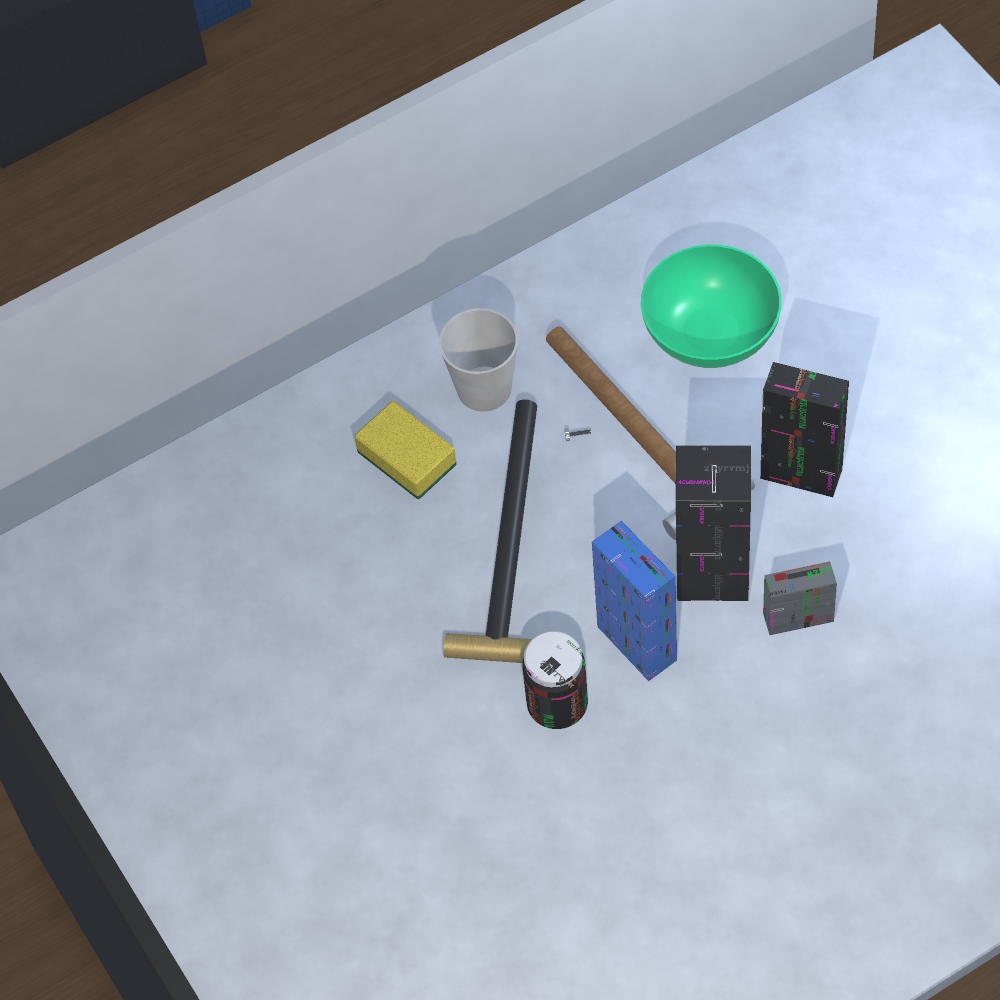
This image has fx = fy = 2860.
Q1. Checking: how far is the bowl near column 711, row 305 from pixel column 471, row 637? (in feet)
A1. 1.7 ft

Q2. Checking: how far is the box near column 635, row 600 from pixel column 803, row 485? (in feet)
A2. 1.1 ft

Q3. Checking: how far is the sponge near column 405, row 449 from pixel column 718, row 334? (in feet)
A3. 1.3 ft

Q4. Checking: how far is pixel column 737, row 583 from pixel column 297, row 965? (in feet)
A4. 2.1 ft

Q5. Checking: how far is pixel column 990, row 21 from pixel column 627, row 803? (in feet)
A5. 6.3 ft

Q6. Estimate the camera's range to pixel column 297, row 965. (in feet)
A6. 9.7 ft

